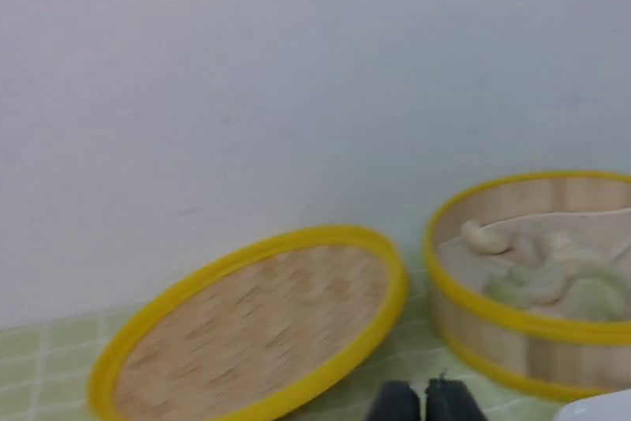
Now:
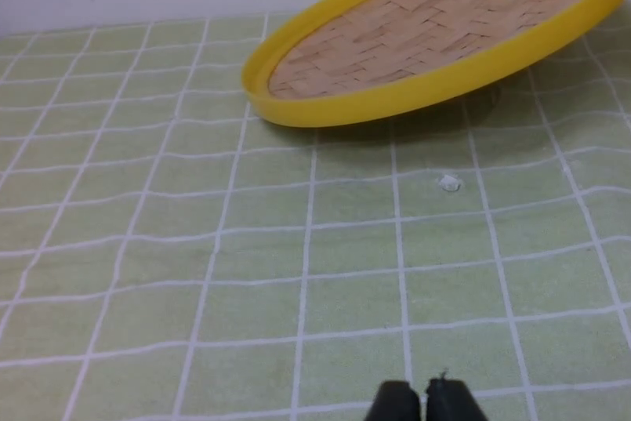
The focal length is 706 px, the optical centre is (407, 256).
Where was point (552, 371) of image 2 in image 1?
out of view
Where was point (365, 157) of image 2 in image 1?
out of view
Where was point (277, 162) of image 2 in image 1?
out of view
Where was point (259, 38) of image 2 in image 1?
[100, 339]
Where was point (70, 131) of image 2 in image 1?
out of view
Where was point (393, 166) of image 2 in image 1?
out of view
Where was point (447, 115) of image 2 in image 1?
hidden
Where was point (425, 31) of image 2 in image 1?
[252, 324]
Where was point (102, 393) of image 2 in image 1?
out of view
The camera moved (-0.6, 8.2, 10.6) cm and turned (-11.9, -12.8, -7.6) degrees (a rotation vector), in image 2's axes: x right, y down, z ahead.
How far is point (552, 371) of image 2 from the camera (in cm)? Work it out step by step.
Same point in image 1: out of view, so can't triangulate
Estimated depth ~ 29.5 cm
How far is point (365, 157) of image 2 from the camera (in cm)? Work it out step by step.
Same point in image 1: out of view, so can't triangulate
Estimated depth ~ 42.3 cm
